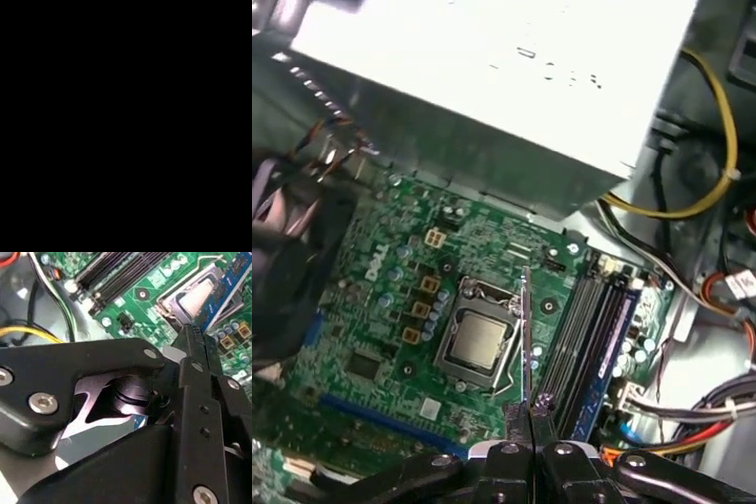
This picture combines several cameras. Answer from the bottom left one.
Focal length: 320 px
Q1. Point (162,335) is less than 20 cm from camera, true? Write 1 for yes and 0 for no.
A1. 0

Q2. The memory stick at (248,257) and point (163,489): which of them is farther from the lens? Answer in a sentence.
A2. Of the memory stick at (248,257) and point (163,489), the one sitting further away is the memory stick at (248,257).

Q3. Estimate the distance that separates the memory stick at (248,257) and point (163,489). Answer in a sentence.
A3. Going straight from the memory stick at (248,257) to point (163,489) covers 14.2 cm.

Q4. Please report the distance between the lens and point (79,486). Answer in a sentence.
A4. Point (79,486) has a depth from the camera of 6.6 cm.

